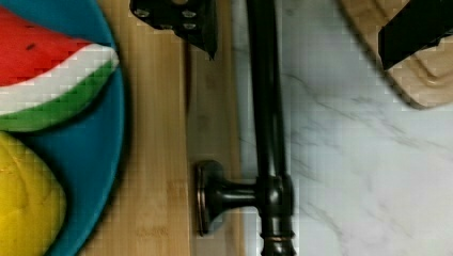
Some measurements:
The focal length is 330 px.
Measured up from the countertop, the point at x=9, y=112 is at 18.3 cm.
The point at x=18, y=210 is 18.3 cm above the countertop.
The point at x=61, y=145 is 13.7 cm above the countertop.
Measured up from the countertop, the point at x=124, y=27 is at 13.2 cm.
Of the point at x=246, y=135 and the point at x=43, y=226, the point at x=43, y=226 is higher.
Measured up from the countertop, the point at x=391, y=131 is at 0.0 cm.
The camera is 31.9 cm above the countertop.
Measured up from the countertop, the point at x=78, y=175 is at 13.7 cm.
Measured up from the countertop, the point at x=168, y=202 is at 13.1 cm.
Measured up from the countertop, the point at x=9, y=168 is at 18.2 cm.
